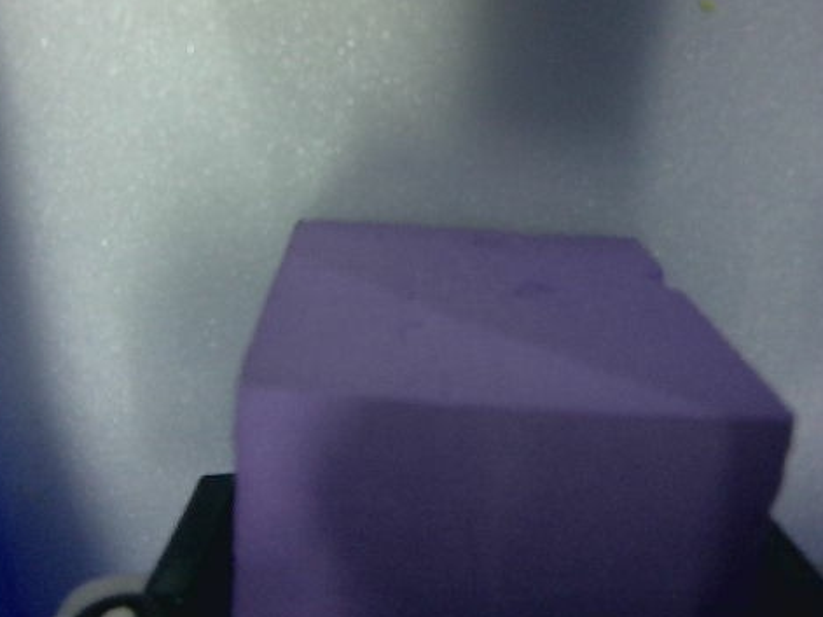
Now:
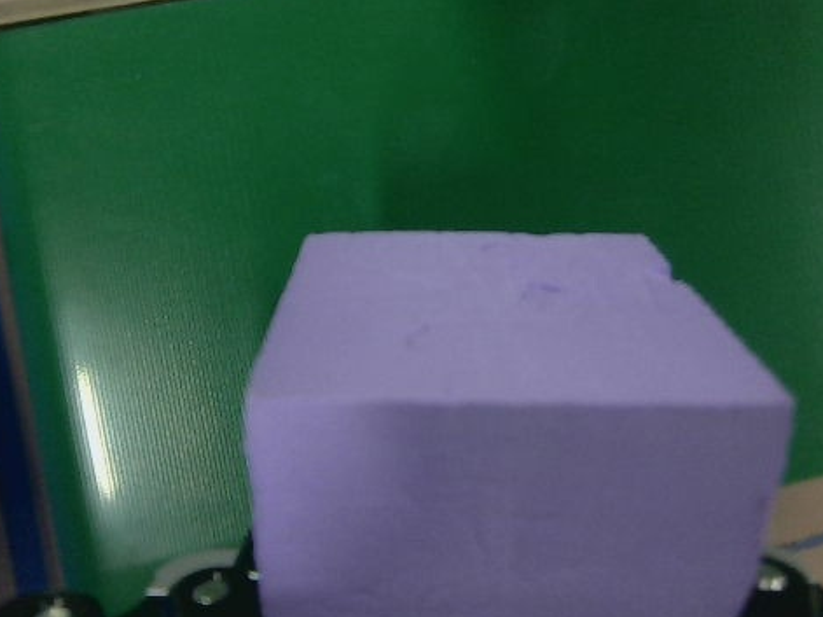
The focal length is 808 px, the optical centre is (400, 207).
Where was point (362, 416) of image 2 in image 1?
moved
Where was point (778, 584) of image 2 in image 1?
on the gripper
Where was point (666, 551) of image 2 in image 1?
moved
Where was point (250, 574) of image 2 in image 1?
on the gripper
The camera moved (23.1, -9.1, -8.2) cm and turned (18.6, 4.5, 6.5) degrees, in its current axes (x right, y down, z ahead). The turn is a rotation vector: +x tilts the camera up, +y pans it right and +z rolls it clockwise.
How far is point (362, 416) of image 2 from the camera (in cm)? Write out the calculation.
In image 1: it moved, so can't triangulate
Estimated depth ≈ 9.6 cm
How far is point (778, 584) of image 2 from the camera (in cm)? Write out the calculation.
In image 1: it moves with the camera, so can't triangulate
Estimated depth ≈ 10.6 cm
